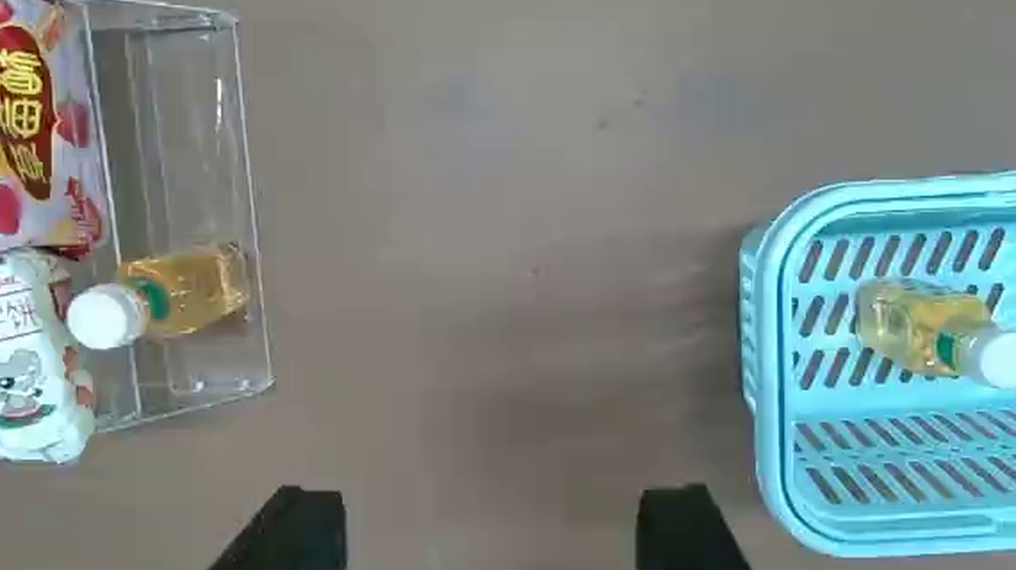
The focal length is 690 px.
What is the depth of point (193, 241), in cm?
58.3
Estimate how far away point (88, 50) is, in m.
0.519
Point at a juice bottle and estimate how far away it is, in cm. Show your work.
Position in the image: (936, 330)
Endpoints: (936, 374), (956, 293)
Apparent size = √((956 - 936)² + (374 - 293)²) = 83 px
Actual size ≈ 6.2 cm
Distance = focal length · actual size / apparent size = 690 · 6.2 / 83 = 51.5 cm
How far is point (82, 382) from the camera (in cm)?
46.5
